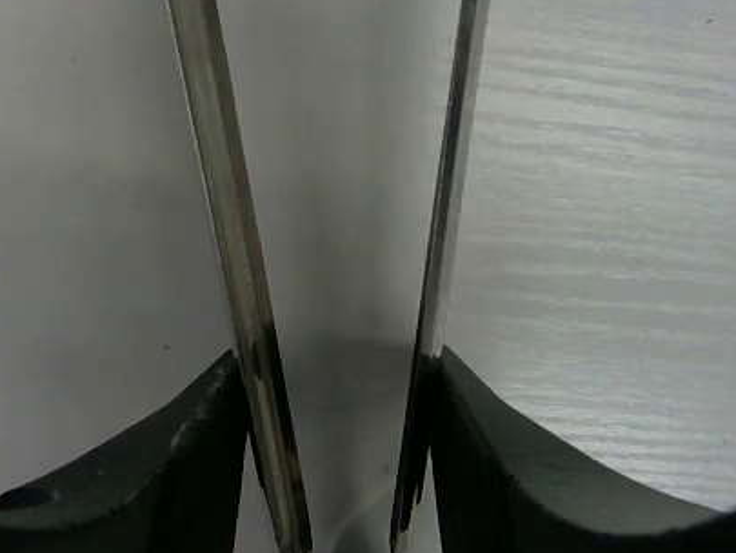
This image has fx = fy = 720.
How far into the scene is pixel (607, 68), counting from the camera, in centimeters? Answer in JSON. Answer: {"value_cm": 14.7}
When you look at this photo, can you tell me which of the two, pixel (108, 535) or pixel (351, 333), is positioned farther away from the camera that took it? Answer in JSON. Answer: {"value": "pixel (351, 333)"}
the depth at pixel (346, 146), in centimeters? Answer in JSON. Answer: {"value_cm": 14.8}
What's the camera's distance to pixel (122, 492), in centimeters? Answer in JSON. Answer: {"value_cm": 7.6}
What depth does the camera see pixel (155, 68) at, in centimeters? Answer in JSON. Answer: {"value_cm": 14.6}
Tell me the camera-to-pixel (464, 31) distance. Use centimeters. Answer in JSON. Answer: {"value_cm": 14.6}
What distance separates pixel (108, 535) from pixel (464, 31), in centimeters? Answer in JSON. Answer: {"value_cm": 11.9}
